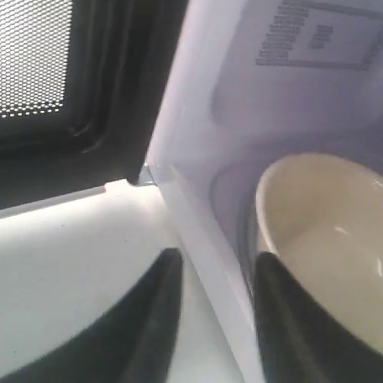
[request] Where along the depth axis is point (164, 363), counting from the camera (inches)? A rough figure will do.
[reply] Somewhere near 4 inches.
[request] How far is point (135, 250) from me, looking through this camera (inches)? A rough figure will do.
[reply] 12 inches or so.
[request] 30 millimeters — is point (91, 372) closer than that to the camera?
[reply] No
